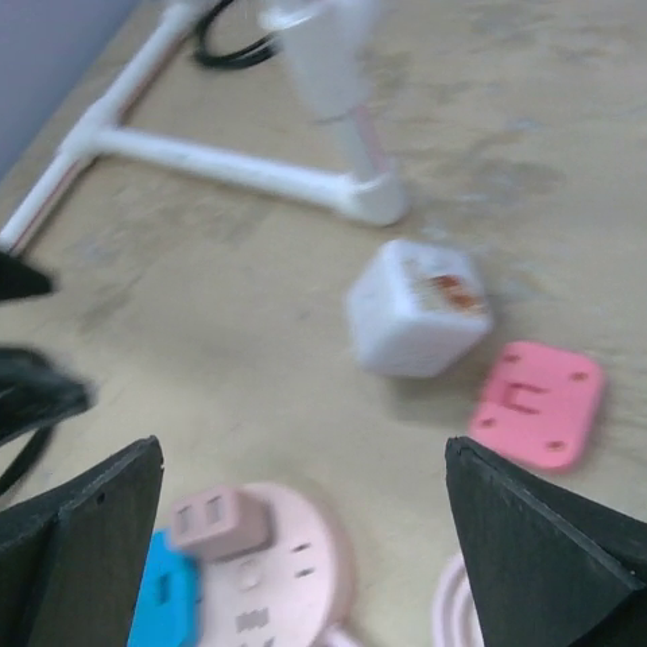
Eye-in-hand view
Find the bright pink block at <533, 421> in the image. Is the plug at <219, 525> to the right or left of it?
left
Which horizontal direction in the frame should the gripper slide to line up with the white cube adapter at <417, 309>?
right
